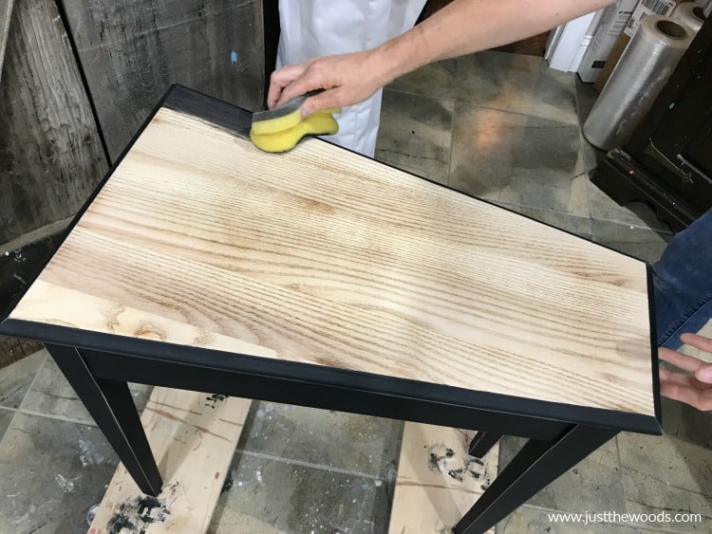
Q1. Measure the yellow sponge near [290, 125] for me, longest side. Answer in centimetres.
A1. 13.2

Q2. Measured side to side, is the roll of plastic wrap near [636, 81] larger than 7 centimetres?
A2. yep

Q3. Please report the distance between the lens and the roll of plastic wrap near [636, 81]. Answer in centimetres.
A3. 199.1

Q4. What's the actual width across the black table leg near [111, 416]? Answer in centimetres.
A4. 5.5

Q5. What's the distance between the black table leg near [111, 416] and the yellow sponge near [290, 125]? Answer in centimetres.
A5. 46.5

